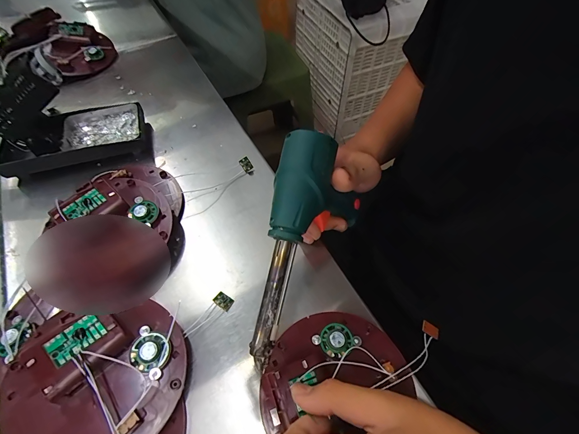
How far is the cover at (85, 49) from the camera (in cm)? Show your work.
Edge pixels: (43, 50), (117, 50)
Physical size ≈ 12.0 cm
Apparent size = 117 - 43 = 74 px
Focal length ≈ 300 px
Distance from the camera = focal length * physical size / apparent size = 300 * 12.0 / 74 = 48.6 cm
